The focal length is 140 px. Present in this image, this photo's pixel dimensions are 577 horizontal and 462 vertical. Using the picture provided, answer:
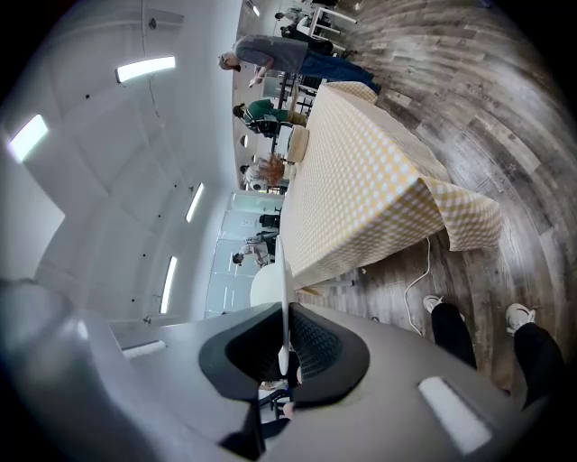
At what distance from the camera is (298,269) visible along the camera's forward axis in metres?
0.56

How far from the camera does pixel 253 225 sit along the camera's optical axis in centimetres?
439.3

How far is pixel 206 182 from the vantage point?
445.2 cm

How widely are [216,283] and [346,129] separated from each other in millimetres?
4078

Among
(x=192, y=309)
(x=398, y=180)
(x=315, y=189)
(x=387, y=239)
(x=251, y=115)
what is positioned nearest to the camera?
(x=398, y=180)

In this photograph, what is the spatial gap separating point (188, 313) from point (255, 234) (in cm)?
298.7

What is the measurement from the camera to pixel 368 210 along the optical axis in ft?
0.67

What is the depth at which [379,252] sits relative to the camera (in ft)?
1.01

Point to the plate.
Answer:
[263, 287]

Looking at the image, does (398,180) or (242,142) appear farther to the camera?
(242,142)

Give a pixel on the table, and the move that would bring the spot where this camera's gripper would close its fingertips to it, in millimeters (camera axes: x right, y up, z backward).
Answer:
(361,189), offset (139, 132, -116)

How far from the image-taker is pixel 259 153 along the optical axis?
5728 mm

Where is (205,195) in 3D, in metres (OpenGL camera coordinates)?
(-3.057, 1.370, -4.438)

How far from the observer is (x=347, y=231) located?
0.26 m

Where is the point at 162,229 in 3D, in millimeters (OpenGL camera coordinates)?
(-3145, 78, -2684)

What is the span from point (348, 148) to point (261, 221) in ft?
13.64

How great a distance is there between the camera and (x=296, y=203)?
2.512 ft

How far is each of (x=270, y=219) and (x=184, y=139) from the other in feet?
11.81

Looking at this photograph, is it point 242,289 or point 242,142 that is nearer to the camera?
point 242,289
